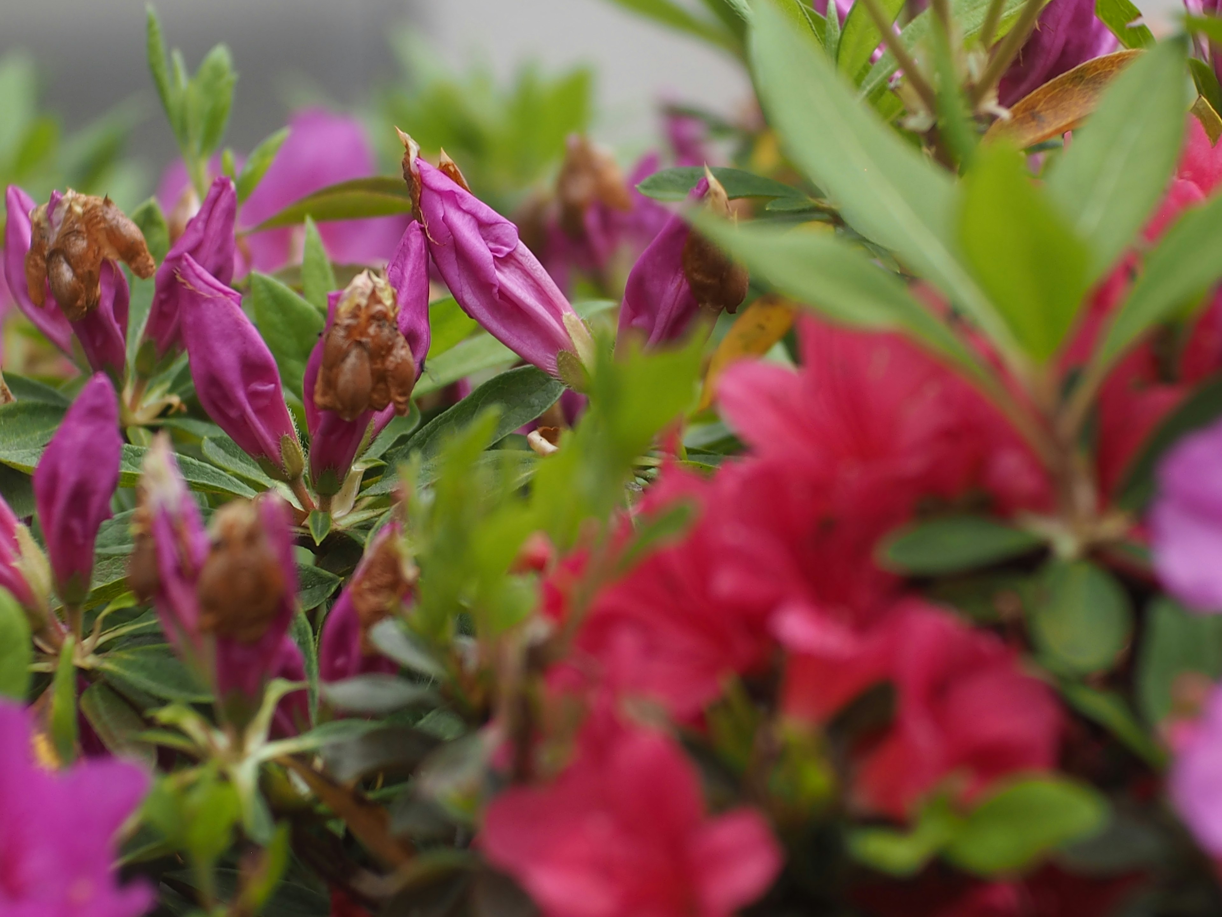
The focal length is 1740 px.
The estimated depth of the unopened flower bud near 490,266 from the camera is 8.9 inches.
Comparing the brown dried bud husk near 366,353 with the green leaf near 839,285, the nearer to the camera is the green leaf.
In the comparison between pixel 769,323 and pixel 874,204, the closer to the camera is pixel 874,204.
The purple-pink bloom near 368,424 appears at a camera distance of 8.9 inches.
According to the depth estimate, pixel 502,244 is 9.0 inches from the camera.
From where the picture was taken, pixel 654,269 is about 9.2 inches away.
